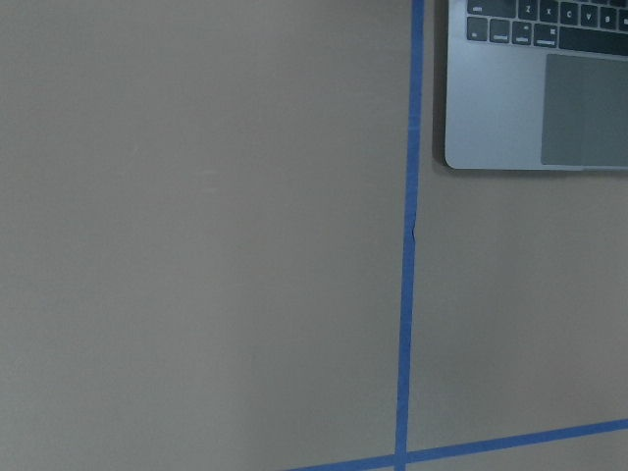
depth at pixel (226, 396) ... 32.5 cm.
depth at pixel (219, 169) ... 30.7 cm.
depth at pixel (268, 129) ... 31.3 cm.
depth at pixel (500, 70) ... 34.2 cm.
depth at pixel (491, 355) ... 37.8 cm.
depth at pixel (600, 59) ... 36.5 cm.
